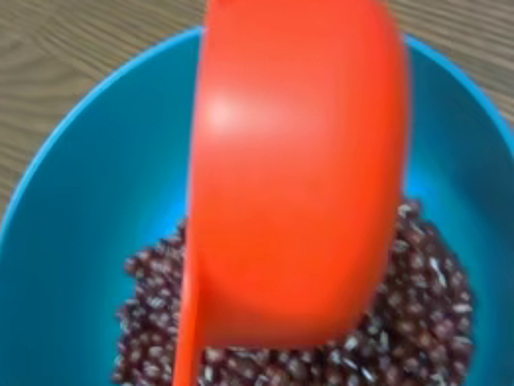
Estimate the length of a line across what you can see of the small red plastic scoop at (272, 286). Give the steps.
Physical span: about 3.0 cm
Endpoints: (183, 278), (371, 295)
Apparent span = sqrt((371 - 183)^2 + (295 - 278)^2) = 189 px
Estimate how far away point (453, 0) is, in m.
0.285
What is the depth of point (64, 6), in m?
0.399
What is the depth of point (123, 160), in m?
0.236
